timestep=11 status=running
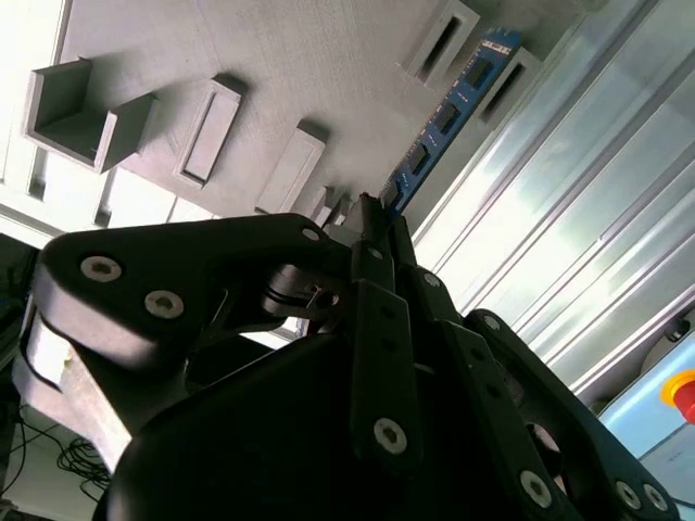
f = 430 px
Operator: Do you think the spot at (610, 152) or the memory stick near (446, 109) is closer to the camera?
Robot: The memory stick near (446, 109) sits closer.
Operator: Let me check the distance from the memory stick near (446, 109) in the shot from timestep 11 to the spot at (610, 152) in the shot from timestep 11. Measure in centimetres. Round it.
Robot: It's about 14 cm.
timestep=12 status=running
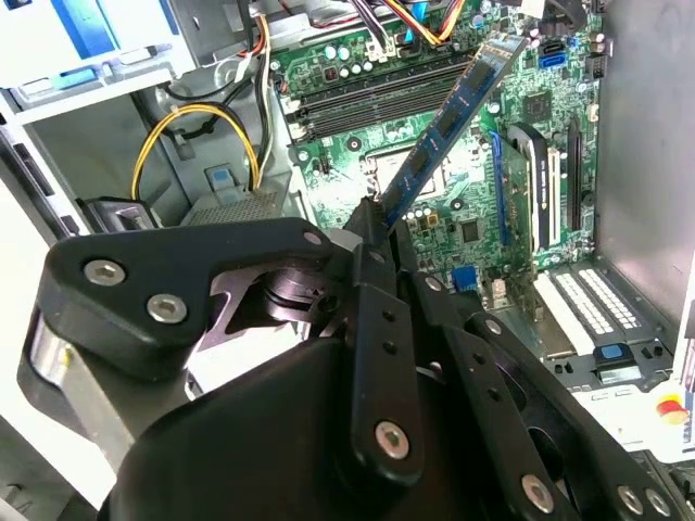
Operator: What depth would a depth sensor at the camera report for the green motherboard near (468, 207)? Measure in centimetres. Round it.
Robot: I'd say 38 cm.
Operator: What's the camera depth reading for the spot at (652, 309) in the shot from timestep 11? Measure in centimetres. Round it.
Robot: 29 cm or so.
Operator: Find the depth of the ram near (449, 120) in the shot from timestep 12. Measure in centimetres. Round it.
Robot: Estimated at 15 cm.
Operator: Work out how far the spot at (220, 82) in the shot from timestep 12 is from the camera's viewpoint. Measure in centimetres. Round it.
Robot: It's about 34 cm away.
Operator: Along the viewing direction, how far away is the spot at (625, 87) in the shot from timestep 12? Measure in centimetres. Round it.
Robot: Looks like 30 cm.
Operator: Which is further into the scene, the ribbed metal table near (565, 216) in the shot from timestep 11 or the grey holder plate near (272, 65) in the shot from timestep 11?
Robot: Looks like the ribbed metal table.
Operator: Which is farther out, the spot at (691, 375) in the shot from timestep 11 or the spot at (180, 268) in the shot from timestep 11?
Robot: The farther one is the spot at (691, 375) in the shot from timestep 11.
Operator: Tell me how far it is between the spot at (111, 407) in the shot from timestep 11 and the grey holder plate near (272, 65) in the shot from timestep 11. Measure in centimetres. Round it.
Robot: Roughly 19 cm in a straight line.
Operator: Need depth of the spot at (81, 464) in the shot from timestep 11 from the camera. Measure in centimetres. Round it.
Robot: 159 cm.
